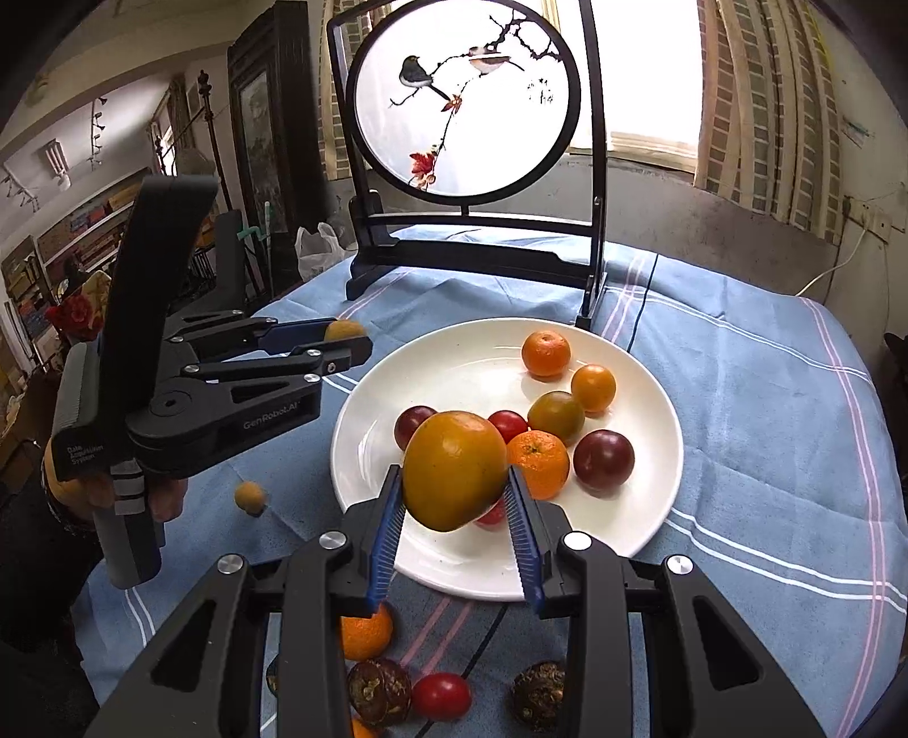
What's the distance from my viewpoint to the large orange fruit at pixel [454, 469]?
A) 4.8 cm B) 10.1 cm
B
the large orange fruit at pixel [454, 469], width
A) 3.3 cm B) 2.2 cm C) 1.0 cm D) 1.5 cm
A
